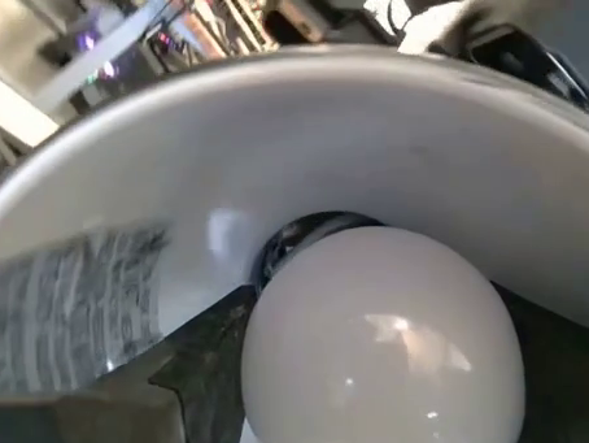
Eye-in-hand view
gap fingertips the white frosted lightbulb at pixel <383, 357> (cm): 3.6
